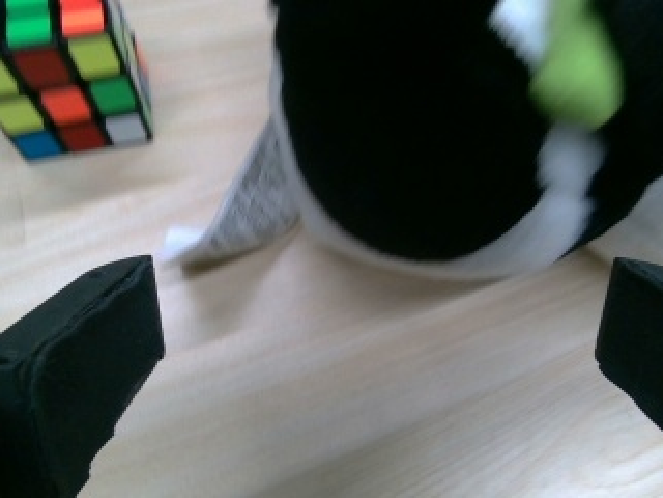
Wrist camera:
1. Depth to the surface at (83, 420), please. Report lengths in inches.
2.6
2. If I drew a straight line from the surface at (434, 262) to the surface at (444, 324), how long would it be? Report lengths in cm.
5.3
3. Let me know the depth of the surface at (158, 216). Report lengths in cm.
19.4
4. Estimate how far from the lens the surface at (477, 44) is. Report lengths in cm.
9.9
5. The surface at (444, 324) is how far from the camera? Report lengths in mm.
182
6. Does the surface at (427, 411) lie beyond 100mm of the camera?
yep
